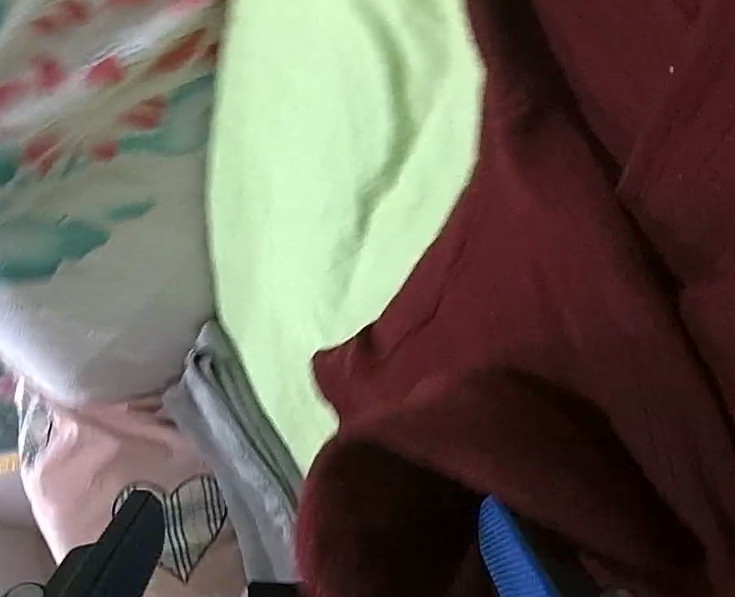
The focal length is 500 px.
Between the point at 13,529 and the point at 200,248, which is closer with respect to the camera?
the point at 200,248

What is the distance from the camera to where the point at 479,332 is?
0.180 meters

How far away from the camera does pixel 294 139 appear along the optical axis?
31.5 centimetres

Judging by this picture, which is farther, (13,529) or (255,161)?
(13,529)

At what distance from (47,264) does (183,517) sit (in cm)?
50.4

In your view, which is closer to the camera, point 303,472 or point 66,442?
point 303,472

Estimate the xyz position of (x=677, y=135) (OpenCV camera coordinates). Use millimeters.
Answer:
(69, -38, 91)

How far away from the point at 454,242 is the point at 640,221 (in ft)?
0.277

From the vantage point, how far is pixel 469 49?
0.583 ft

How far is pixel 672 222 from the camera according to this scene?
0.100 metres

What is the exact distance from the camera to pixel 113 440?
776 millimetres

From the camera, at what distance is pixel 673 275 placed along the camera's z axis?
0.107 metres

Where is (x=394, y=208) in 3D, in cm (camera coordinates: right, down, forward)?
(1.5, -4.8, 26.3)

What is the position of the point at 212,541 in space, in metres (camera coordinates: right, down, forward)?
(-0.259, 0.408, 0.742)

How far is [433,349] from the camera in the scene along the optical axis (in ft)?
0.689

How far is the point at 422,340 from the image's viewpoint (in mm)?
219

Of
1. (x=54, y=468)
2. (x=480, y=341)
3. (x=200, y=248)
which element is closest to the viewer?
(x=480, y=341)

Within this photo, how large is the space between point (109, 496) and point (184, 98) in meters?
0.668

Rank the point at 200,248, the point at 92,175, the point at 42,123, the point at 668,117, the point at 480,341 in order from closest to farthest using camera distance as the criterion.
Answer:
1. the point at 668,117
2. the point at 480,341
3. the point at 42,123
4. the point at 92,175
5. the point at 200,248

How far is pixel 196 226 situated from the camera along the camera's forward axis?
52.3cm

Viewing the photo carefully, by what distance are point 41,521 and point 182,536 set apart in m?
0.294

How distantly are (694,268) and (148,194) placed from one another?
473 mm

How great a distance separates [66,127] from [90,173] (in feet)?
0.202
